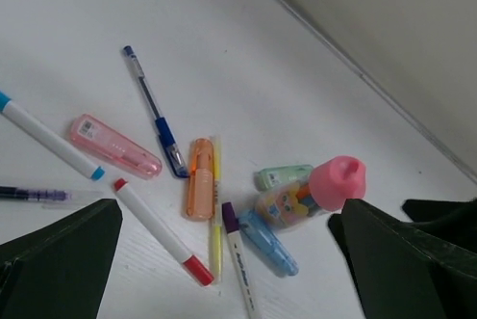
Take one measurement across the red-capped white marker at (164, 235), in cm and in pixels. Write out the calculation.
True size ~ 12.2 cm
Edges: (115, 182), (209, 283)
Size in the image = sqrt((209 - 115)**2 + (283 - 182)**2) = 138 px
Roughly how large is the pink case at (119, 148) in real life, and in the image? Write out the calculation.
True size ~ 8.4 cm
Edges: (72, 125), (160, 169)
Size in the image = sqrt((160 - 72)**2 + (169 - 125)**2) = 98 px
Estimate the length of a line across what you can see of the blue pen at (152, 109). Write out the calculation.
True size ~ 14.7 cm
Edges: (125, 46), (183, 178)
Size in the image = sqrt((183 - 125)**2 + (178 - 46)**2) = 144 px
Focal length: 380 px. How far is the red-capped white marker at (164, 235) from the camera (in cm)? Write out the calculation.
Distance from the camera = focal length * true size / size in the image = 380 * 12.2 / 138 = 33.6 cm
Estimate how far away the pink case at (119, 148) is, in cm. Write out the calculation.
Distance from the camera = focal length * true size / size in the image = 380 * 8.4 / 98 = 32.6 cm
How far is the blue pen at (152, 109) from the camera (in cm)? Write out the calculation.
Distance from the camera = focal length * true size / size in the image = 380 * 14.7 / 144 = 38.8 cm
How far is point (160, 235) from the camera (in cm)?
33.0
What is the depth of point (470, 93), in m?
0.619
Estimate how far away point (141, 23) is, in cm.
40.8
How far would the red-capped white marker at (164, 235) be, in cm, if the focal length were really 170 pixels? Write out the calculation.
Distance from the camera = focal length * true size / size in the image = 170 * 12.2 / 138 = 15.0 cm
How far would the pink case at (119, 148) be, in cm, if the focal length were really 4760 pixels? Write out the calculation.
Distance from the camera = focal length * true size / size in the image = 4760 * 8.4 / 98 = 408.0 cm
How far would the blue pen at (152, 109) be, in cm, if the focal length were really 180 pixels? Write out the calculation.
Distance from the camera = focal length * true size / size in the image = 180 * 14.7 / 144 = 18.4 cm
